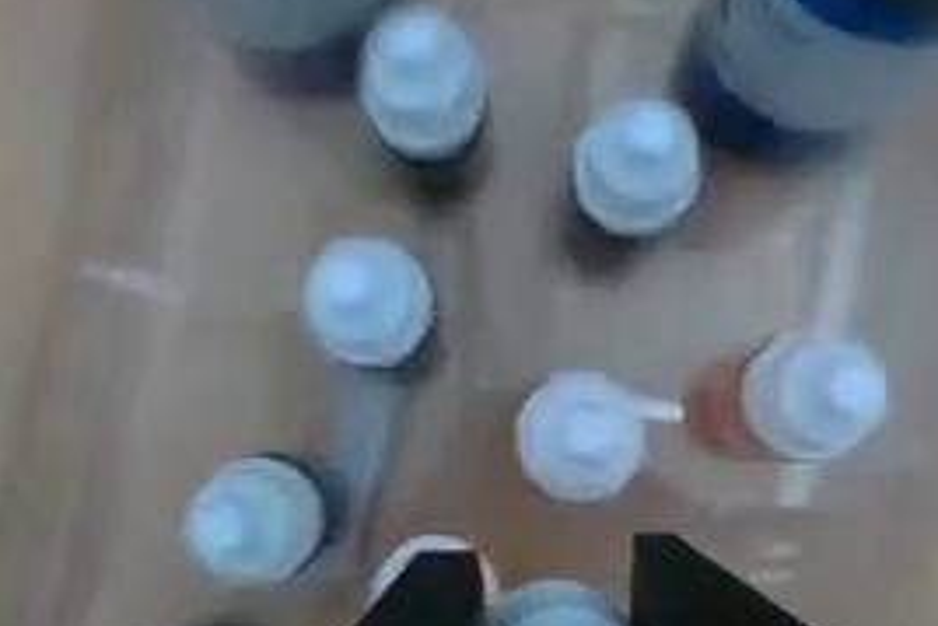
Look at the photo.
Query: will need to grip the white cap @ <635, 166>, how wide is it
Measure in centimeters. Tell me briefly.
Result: The white cap @ <635, 166> is roughly 1.6 centimeters across.
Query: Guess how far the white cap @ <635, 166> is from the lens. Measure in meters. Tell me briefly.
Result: The camera sees the white cap @ <635, 166> at a depth of 0.149 meters.
